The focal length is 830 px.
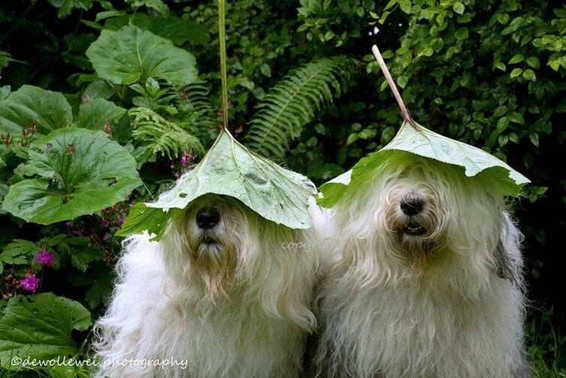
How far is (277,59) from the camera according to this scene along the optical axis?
5012mm

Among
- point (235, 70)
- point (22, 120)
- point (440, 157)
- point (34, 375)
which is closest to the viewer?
point (440, 157)

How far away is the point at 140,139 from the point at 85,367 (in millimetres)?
1203

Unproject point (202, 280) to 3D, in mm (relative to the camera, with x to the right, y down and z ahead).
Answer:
(-270, 307, 2779)

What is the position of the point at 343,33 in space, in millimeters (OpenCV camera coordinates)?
(338, -866, 4594)

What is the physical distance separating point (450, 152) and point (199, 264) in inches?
35.8

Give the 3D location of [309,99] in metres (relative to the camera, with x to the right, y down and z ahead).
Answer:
(0.15, -0.50, 4.62)

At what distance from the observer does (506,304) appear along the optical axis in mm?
2965

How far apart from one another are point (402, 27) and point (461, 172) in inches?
79.2

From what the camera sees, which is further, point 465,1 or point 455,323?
point 465,1

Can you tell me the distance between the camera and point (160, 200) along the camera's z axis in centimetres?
278

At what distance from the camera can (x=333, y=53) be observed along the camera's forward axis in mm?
4832

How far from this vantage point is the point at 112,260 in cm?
390

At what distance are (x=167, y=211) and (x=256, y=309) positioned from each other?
492 mm

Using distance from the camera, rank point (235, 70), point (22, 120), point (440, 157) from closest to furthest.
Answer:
point (440, 157), point (22, 120), point (235, 70)

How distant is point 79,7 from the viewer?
511 cm

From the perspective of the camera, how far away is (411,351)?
115 inches

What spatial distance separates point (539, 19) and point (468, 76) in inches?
17.8

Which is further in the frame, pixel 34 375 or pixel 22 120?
pixel 22 120

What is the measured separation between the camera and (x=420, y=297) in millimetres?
2861

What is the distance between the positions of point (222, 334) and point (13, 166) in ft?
5.22

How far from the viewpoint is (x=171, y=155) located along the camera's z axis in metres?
4.43

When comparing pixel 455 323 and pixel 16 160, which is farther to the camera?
pixel 16 160
